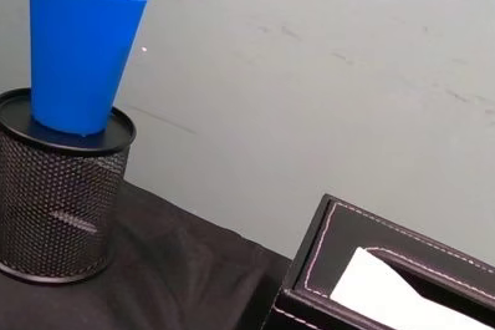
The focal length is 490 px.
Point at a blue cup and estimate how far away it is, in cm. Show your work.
Location: (86, 13)
Edges: (32, 38), (123, 67)
Size in pixels = √((123 − 32)² + (67 − 38)²) = 96 px
Actual size ≈ 5.0 cm
Distance = focal length × actual size ÷ size in pixels = 490 × 5.0 ÷ 96 = 25.5 cm
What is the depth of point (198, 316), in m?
0.326
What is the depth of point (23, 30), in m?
0.755
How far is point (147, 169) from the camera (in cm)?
78.6
